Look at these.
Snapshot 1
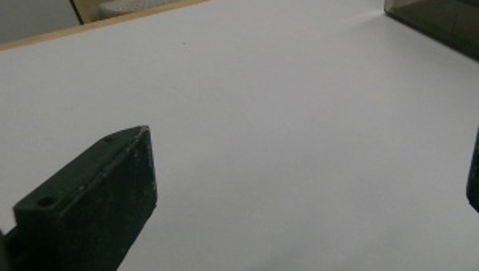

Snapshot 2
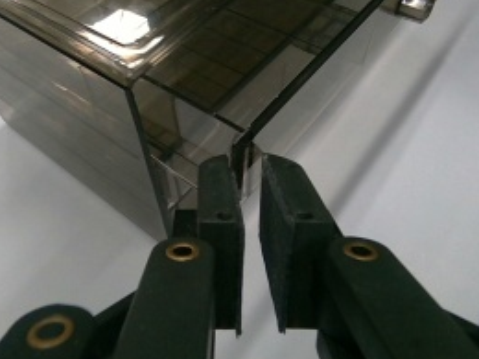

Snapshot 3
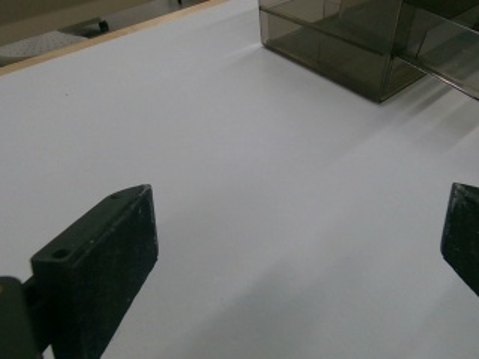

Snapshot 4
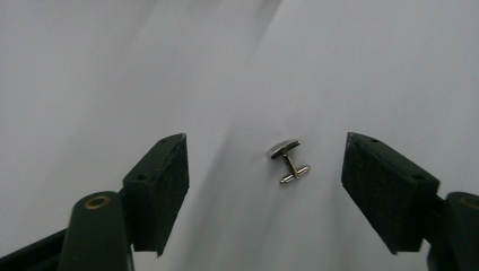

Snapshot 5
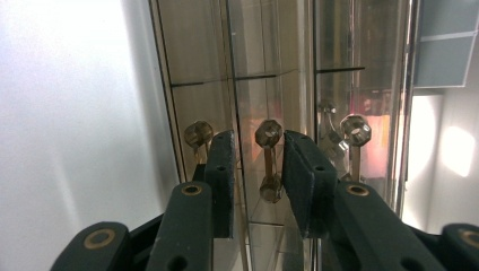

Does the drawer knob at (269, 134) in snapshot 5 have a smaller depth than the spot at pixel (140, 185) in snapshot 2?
yep
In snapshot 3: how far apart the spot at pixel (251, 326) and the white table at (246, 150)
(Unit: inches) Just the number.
4.2
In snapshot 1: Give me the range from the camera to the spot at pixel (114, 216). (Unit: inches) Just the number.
3.0
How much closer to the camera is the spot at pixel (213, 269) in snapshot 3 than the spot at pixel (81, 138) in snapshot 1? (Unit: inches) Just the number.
2.4
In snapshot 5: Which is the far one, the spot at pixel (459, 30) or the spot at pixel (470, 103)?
spot at pixel (470, 103)
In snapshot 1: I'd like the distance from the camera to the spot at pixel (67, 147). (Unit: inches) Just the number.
8.2
